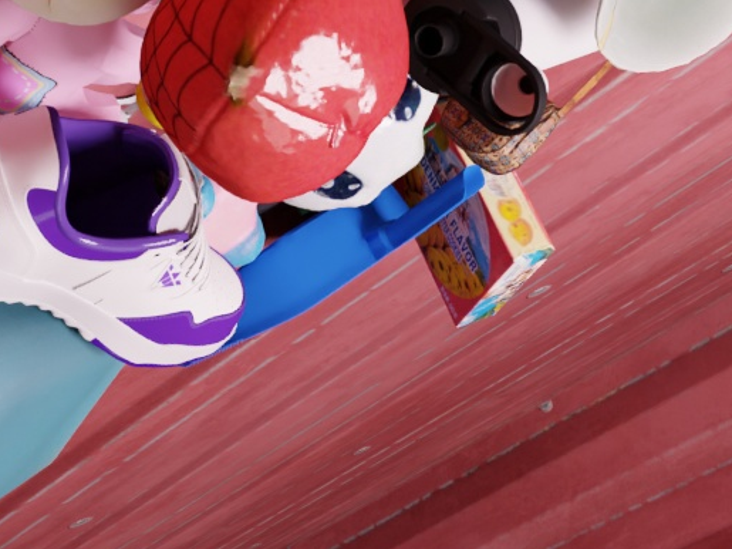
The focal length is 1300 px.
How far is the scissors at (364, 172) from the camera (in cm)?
98.3
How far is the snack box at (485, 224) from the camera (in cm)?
104.1
